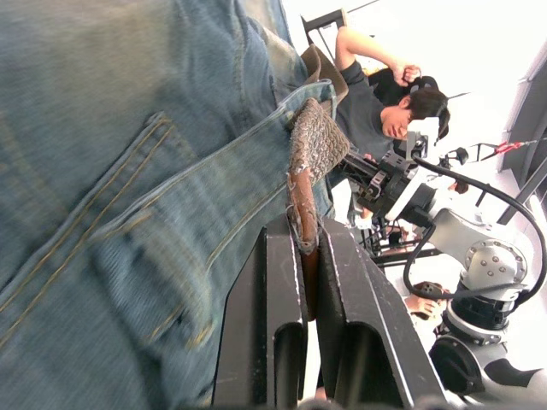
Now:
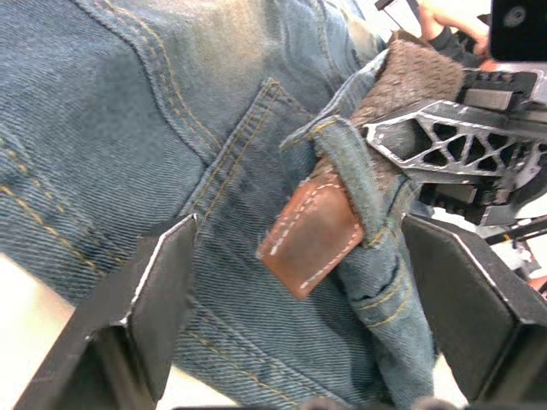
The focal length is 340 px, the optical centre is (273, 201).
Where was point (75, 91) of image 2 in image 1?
out of view
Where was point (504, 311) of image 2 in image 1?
on the gripper
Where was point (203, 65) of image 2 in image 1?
[65, 94]
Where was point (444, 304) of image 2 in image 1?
on the gripper
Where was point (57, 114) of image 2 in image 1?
out of view
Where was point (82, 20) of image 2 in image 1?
out of view
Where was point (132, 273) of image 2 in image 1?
on the gripper
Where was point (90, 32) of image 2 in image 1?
out of view
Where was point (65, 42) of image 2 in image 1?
out of view
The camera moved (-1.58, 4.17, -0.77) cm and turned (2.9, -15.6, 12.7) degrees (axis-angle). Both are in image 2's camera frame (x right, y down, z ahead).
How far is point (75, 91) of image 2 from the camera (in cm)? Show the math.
Same point in image 1: out of view, so can't triangulate
Estimated depth: about 9.8 cm
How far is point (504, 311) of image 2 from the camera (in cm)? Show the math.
Same point in image 1: it moves with the camera, so can't triangulate
Estimated depth: about 6.1 cm
